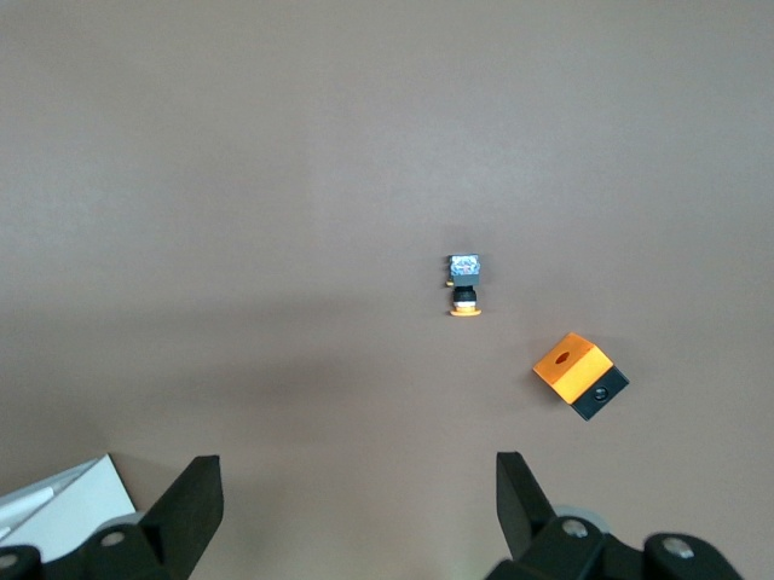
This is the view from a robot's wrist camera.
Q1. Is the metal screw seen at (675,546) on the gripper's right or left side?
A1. right

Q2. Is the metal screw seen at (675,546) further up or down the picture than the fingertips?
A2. down

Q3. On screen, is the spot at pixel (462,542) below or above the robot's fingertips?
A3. below

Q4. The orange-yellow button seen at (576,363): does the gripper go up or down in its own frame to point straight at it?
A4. down

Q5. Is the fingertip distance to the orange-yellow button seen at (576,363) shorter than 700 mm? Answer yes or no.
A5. yes

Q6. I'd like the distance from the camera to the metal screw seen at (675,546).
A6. 95 mm

